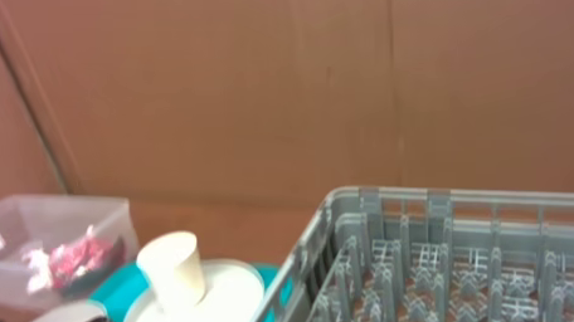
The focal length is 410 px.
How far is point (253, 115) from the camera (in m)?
0.73
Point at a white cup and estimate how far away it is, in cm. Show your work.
Pixel: (168, 260)
Edges: (159, 236), (194, 305)
Size in pixels = sqrt((194 - 159)**2 + (305 - 236)**2) = 77 px
Physical size ~ 10.6 cm
Distance from the camera = focal length * physical size / size in pixels = 410 * 10.6 / 77 = 56.4 cm
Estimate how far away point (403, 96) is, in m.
0.61
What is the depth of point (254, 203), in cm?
82.3
